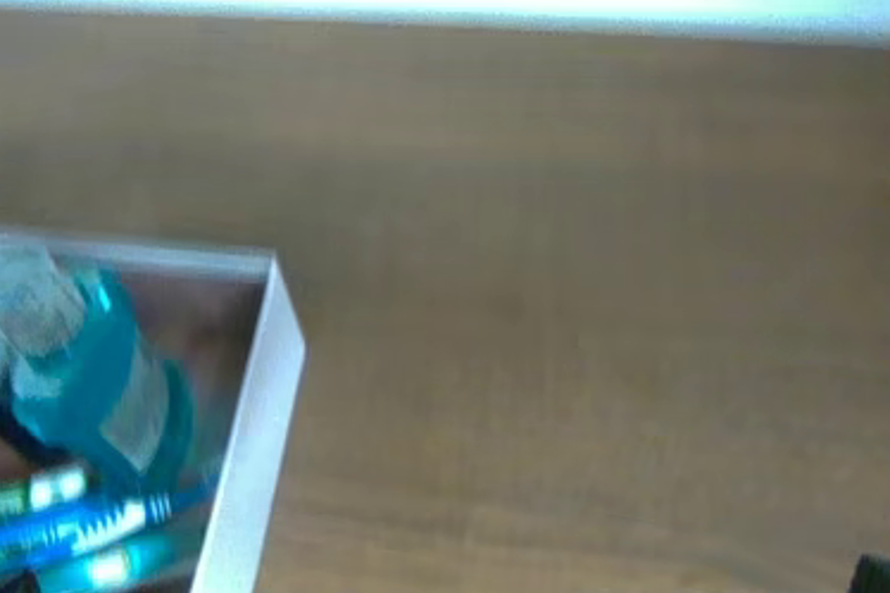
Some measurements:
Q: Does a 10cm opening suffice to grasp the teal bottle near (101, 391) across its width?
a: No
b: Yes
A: b
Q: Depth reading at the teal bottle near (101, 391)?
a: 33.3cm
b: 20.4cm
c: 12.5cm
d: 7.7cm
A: a
